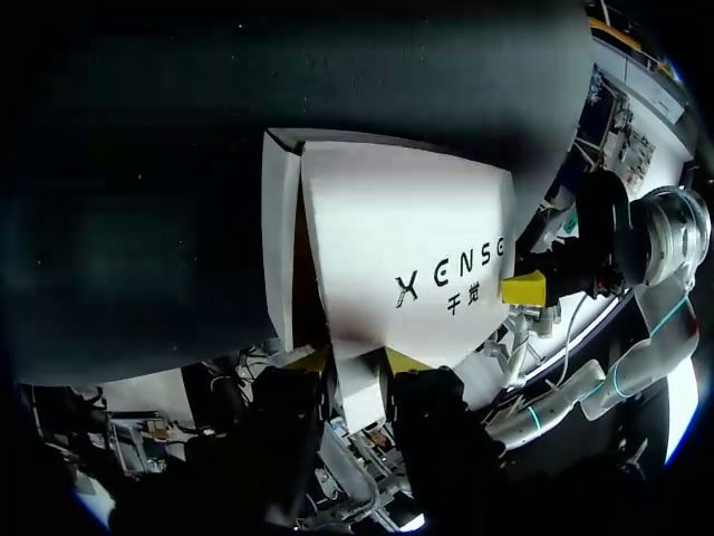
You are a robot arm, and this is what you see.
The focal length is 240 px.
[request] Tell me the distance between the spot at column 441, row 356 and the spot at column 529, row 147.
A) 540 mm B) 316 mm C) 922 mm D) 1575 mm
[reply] B
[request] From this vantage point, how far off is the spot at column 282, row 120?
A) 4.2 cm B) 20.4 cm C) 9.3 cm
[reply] C
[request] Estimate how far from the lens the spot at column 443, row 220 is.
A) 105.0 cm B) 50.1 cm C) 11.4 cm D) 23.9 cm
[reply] C
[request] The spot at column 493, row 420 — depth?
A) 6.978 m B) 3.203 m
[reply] B
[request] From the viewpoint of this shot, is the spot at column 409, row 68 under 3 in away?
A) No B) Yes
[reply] A
